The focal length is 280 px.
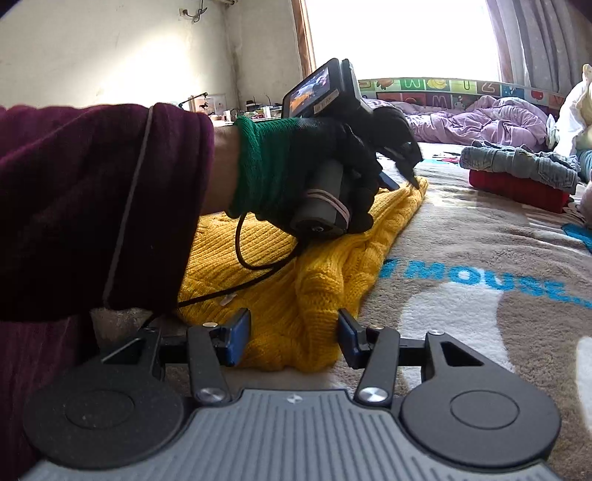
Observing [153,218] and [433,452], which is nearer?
[433,452]

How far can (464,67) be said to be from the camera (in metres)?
1.287

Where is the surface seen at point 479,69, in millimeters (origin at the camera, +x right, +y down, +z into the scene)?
(1262, -1226, 1228)

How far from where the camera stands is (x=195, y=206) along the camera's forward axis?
0.140 m

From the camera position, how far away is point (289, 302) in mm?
186

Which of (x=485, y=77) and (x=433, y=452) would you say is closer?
(x=433, y=452)

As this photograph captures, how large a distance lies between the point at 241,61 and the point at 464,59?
1963 mm

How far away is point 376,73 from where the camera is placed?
166.0 cm

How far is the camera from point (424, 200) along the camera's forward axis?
0.390 m

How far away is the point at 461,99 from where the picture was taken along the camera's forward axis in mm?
1331

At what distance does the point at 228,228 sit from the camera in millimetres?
318

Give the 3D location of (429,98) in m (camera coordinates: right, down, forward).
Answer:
(0.910, -1.010, 1.460)

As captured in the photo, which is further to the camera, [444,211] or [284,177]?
[444,211]

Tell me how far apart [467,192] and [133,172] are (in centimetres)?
48.6

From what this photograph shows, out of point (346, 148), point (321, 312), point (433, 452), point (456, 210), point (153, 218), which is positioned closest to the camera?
point (433, 452)

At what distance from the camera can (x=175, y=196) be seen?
5.19 inches

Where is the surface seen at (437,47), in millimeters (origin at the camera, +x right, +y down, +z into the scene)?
(1005, -1406, 1322)

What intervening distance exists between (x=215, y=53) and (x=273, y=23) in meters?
0.617

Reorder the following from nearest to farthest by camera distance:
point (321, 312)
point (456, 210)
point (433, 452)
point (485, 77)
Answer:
point (433, 452) < point (321, 312) < point (456, 210) < point (485, 77)

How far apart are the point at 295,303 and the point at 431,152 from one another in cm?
98.7

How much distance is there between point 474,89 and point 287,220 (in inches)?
73.02

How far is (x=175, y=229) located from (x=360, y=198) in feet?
0.450

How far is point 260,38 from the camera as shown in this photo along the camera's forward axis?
1950mm
